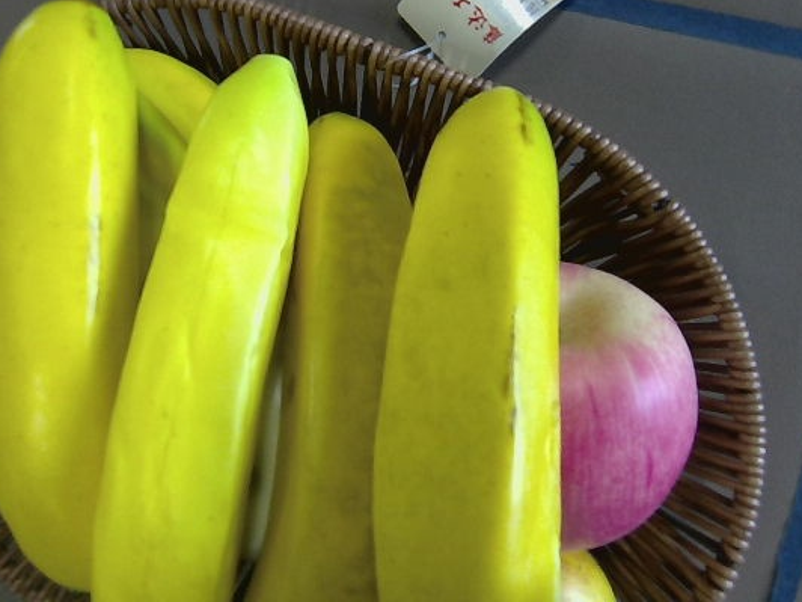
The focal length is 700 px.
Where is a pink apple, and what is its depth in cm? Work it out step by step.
Location: (629, 383)
Edge pixels: (627, 283), (630, 531)
Size in pixels = sqrt((630 - 627)^2 + (531 - 283)^2) = 248 px
Actual size ≈ 6.7 cm
Depth = focal length * actual size / size in pixels = 700 * 6.7 / 248 = 18.9 cm
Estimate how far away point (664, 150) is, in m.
0.255
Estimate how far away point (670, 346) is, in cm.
18.6
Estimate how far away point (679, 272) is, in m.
0.219
